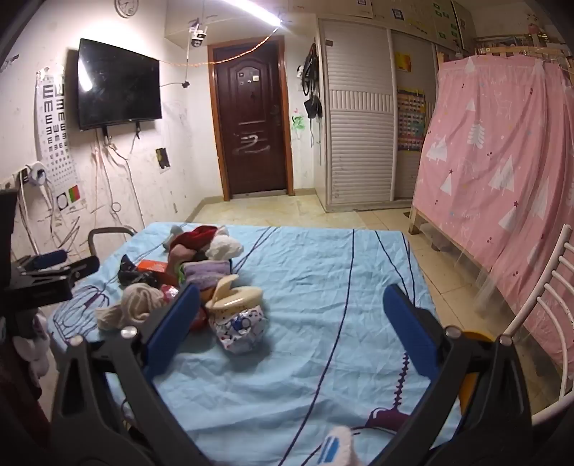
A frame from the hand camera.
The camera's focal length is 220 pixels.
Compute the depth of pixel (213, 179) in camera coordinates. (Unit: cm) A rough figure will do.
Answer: 273
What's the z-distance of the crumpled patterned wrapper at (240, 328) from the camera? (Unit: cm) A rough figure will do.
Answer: 19
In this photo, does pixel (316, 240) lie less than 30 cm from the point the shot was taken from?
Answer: no
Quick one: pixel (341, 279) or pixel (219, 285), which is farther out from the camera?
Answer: pixel (341, 279)
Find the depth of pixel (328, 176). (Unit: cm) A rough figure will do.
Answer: 214
